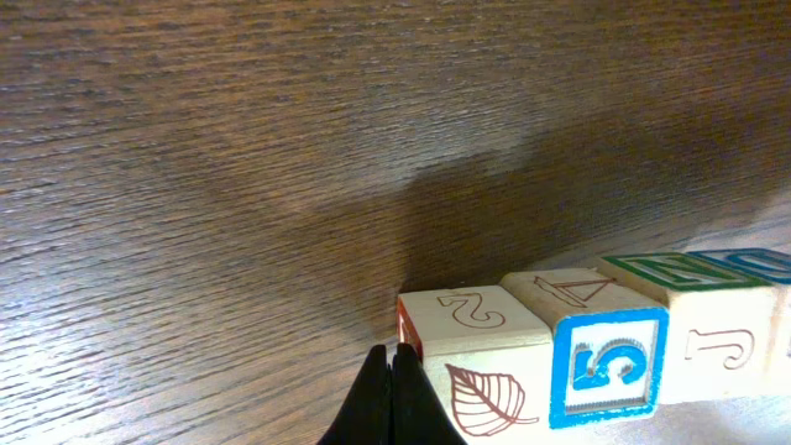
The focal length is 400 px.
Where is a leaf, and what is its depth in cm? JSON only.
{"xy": [487, 394], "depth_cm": 9.2}
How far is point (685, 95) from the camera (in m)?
0.117
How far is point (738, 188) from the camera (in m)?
0.146
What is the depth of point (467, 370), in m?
0.090
